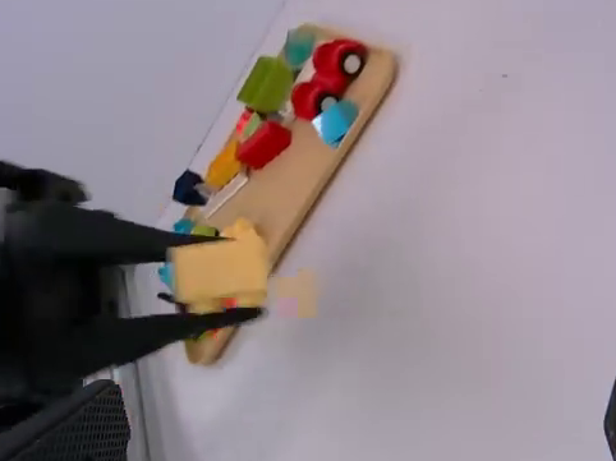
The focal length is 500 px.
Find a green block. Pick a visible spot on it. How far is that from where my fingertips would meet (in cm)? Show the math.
Where the fingertips would meet: at (364, 405), depth ≈ 9.5 cm
Green block: at (266, 88), depth ≈ 57.0 cm
Forward = object depth - fingertip depth = 57.0 - 9.5 = 47.5 cm
Right of the fingertips ≈ -10.8 cm
Down from the fingertips ≈ -18.6 cm
Distance = √(forward² + right² + down²) = √(47.5² + (-10.8)² + (-18.6)²) = 52.1 cm
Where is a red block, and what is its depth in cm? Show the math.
Location: (270, 139)
Opposite edges: (242, 164), (284, 126)
Span in the image = √((284 - 242)² + (164 - 126)²) = 57 px
Physical span ≈ 6.8 cm
Depth = focal length · physical span / span in the image = 500 · 6.8 / 57 = 59.6 cm
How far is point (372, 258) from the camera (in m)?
0.398
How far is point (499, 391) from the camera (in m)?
0.278
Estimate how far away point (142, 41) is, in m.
0.726
